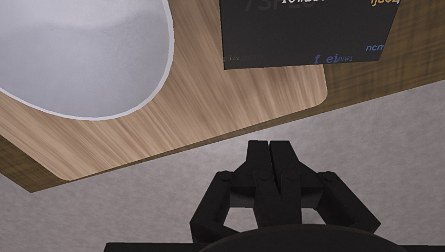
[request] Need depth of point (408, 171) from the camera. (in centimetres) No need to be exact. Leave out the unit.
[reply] 168
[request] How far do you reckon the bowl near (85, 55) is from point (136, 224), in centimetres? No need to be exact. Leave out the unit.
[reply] 224
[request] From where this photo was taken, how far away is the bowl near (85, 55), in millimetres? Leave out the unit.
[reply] 210
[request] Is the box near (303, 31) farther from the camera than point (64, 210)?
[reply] No
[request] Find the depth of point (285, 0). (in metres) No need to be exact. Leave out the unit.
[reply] 0.14
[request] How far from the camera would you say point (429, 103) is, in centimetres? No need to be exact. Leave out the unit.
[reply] 132
